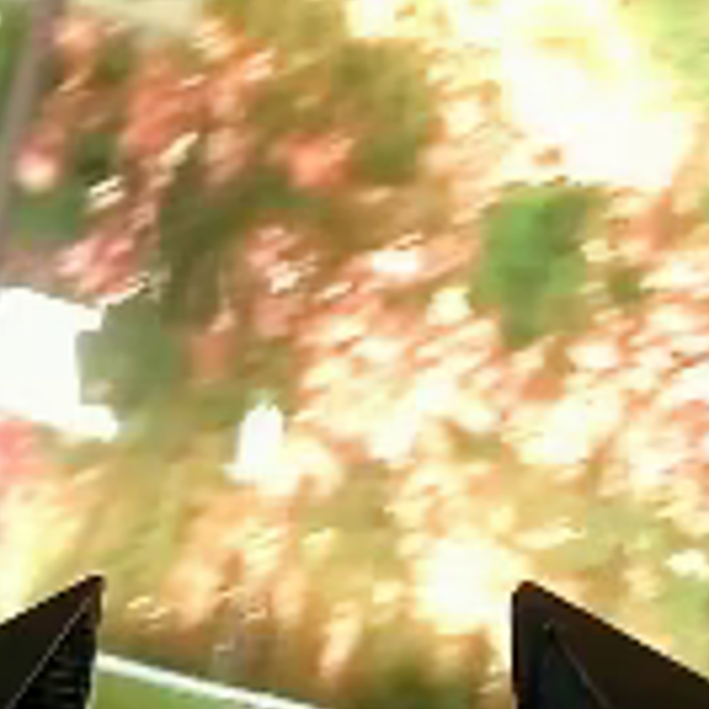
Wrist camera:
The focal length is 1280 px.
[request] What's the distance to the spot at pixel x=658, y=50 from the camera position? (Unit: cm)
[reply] 35
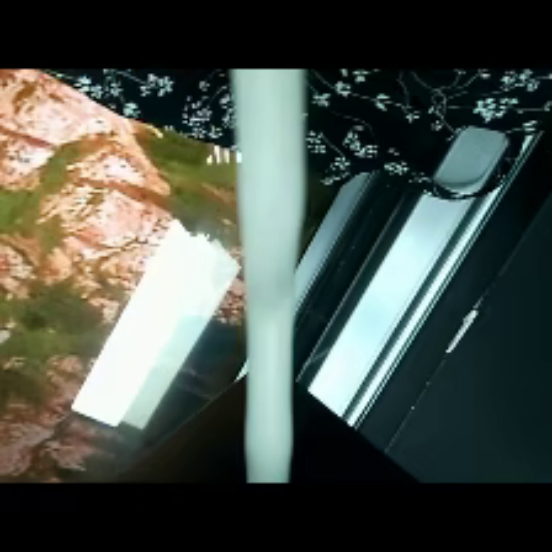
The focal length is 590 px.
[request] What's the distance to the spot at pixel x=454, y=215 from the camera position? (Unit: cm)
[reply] 32
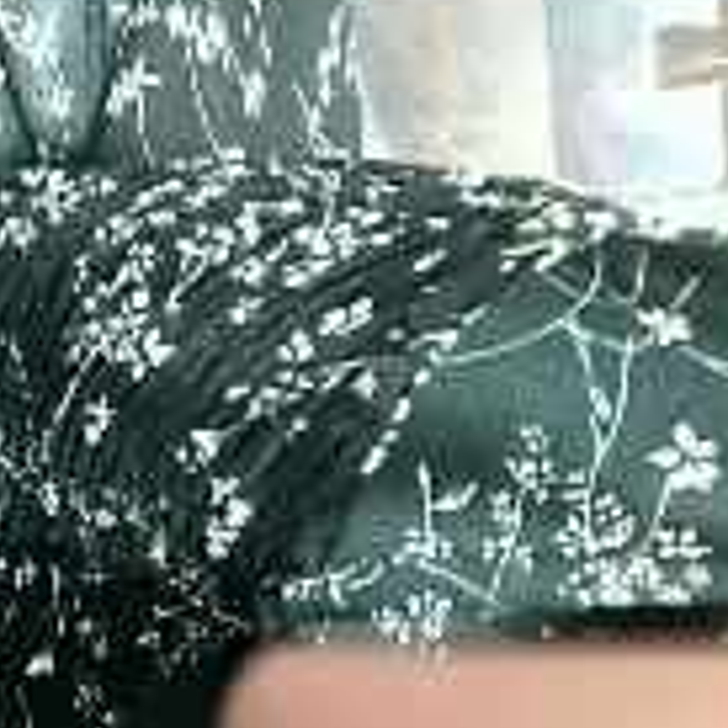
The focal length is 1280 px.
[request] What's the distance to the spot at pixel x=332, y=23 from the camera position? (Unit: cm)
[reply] 32
